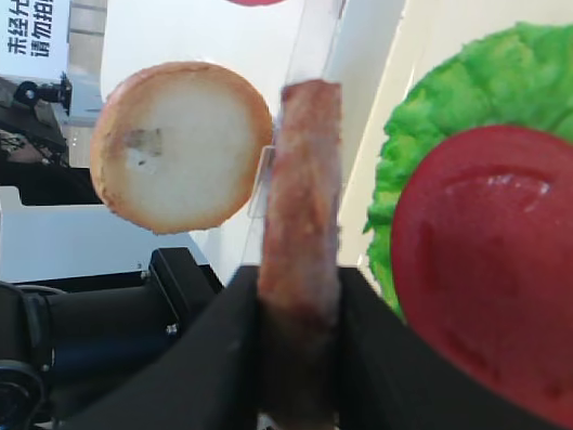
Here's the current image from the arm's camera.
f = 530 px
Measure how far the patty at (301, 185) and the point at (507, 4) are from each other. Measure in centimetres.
Close to 12.4 cm.
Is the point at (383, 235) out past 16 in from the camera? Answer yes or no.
No.
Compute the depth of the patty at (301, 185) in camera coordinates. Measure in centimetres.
Approximately 9.9 cm.
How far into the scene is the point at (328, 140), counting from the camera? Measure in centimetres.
Roughly 10.5 cm.
